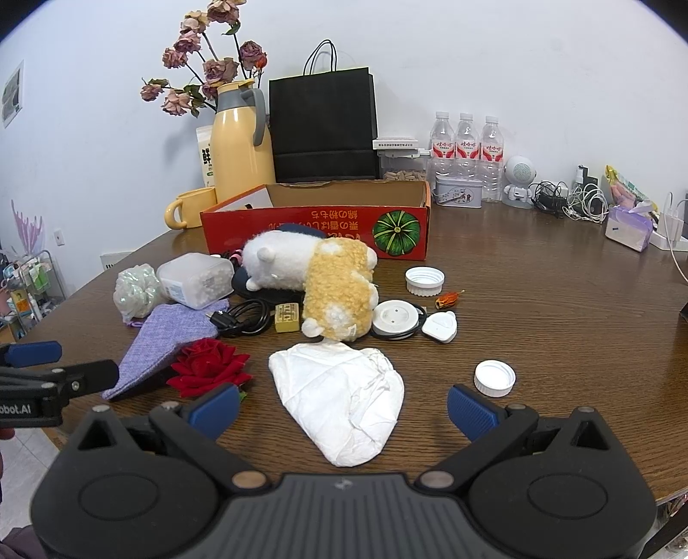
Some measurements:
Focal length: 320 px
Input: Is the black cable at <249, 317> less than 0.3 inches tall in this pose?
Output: no
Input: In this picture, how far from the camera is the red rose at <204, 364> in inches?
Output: approximately 7.8 inches
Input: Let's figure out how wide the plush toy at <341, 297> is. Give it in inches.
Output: approximately 2.2 inches
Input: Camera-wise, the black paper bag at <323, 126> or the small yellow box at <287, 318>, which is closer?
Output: the small yellow box
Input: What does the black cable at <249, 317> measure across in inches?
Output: approximately 2.0 inches
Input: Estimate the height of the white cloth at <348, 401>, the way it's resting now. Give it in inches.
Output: approximately 0.7 inches
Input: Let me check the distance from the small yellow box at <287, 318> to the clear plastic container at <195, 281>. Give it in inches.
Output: approximately 4.5 inches
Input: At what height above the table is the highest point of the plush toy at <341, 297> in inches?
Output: approximately 2.6 inches
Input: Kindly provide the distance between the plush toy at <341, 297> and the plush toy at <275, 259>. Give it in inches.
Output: approximately 2.9 inches
